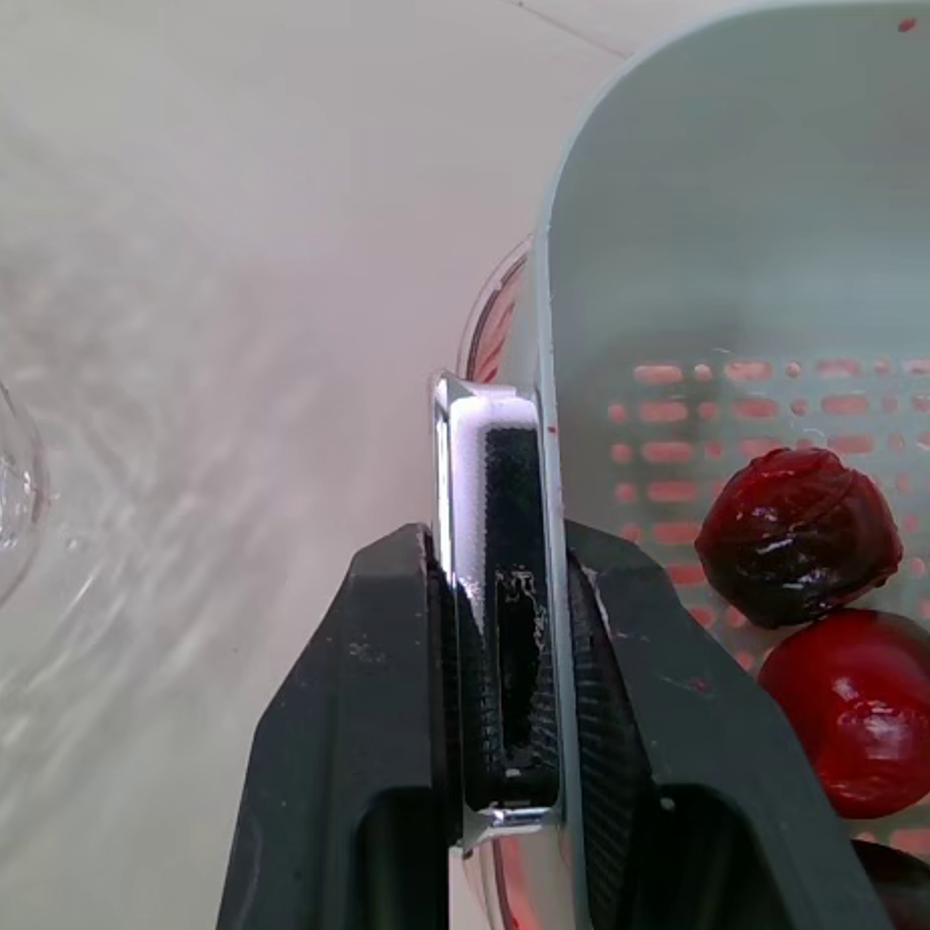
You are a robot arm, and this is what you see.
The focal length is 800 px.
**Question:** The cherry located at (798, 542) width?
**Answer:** 3.1 centimeters

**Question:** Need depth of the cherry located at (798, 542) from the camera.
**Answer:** 13.0 centimeters

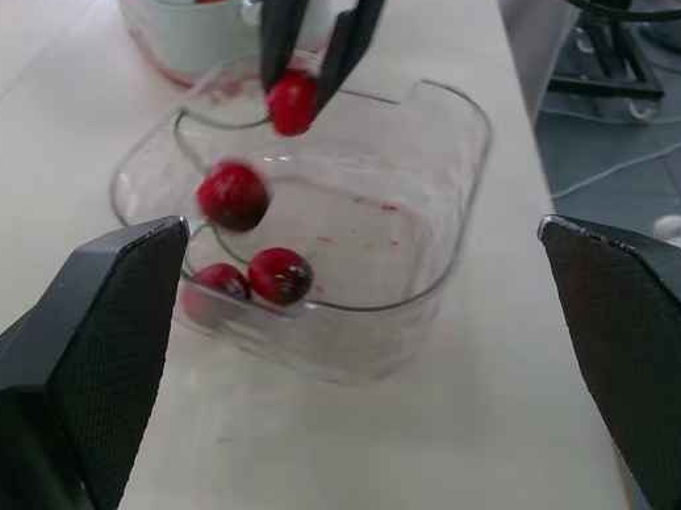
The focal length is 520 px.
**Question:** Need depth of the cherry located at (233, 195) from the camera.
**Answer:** 23.1 centimeters

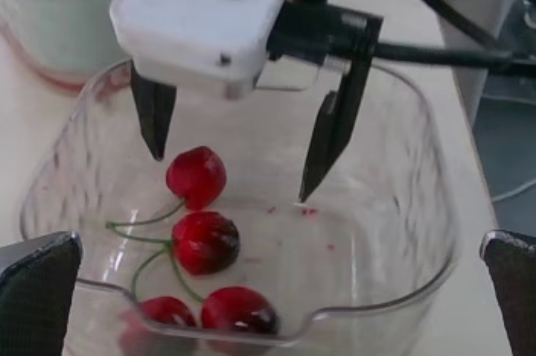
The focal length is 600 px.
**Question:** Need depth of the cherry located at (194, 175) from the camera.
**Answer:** 29.1 centimeters

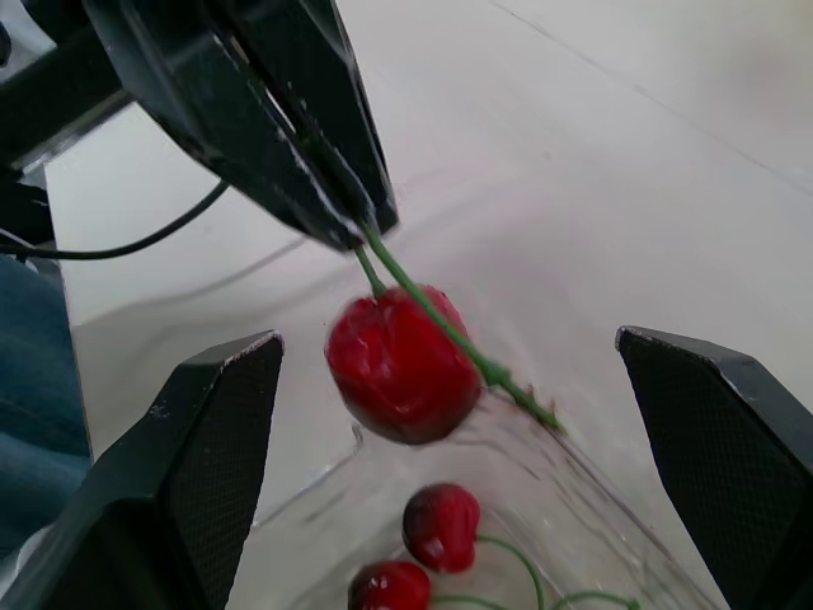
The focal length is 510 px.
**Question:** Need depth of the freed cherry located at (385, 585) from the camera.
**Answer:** 18.0 centimeters

